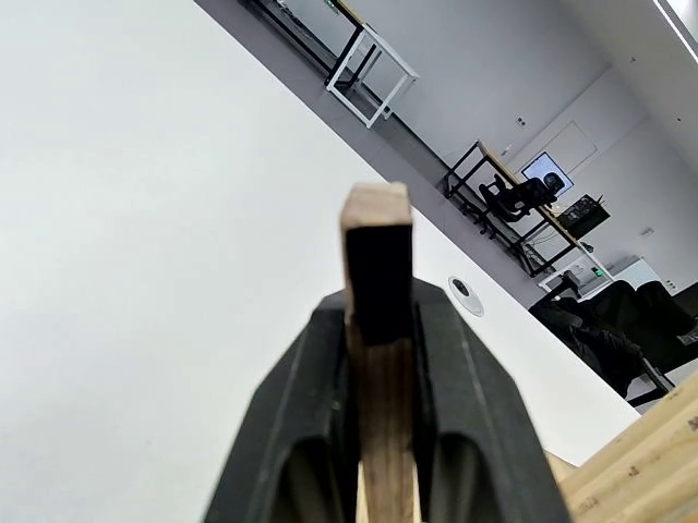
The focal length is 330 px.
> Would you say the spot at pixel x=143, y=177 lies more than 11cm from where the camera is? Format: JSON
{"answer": true}
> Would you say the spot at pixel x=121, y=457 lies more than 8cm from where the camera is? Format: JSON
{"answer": true}
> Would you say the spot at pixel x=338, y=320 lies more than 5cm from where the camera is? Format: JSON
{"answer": true}
